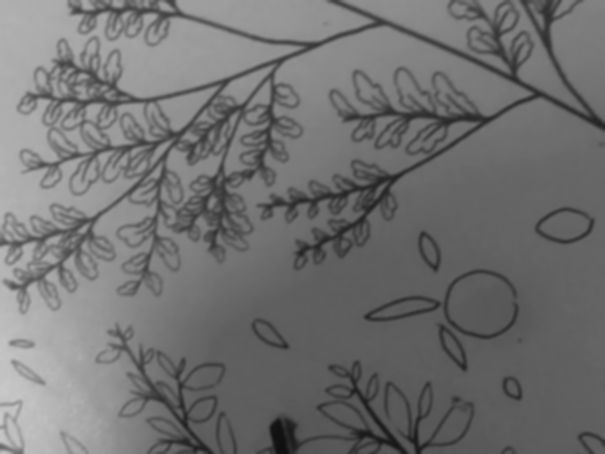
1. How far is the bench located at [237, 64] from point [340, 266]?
1.1 inches or so.
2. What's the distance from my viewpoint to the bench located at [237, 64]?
That's 3.5 inches.
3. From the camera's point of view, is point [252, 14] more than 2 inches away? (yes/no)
Yes.
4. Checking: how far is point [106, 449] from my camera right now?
The camera is 3.9 inches from point [106, 449].
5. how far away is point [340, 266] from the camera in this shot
Maybe 3.5 inches.
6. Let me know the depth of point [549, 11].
3.2 inches, roughly.
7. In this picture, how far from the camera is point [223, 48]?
I'd estimate 3.5 inches.
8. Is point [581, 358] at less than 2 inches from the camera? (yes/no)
No.
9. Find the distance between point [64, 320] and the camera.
3.8 inches or so.
